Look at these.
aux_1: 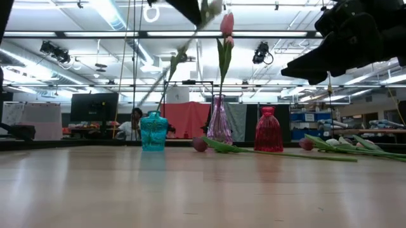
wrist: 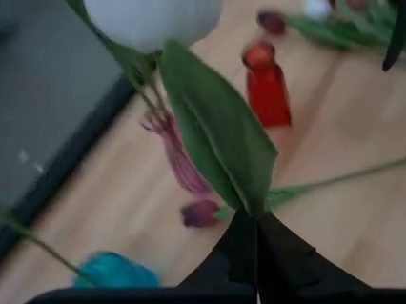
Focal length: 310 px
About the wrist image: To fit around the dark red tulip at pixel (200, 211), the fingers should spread 4.2 cm.
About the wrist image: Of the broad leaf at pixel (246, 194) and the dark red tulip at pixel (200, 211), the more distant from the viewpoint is the dark red tulip.
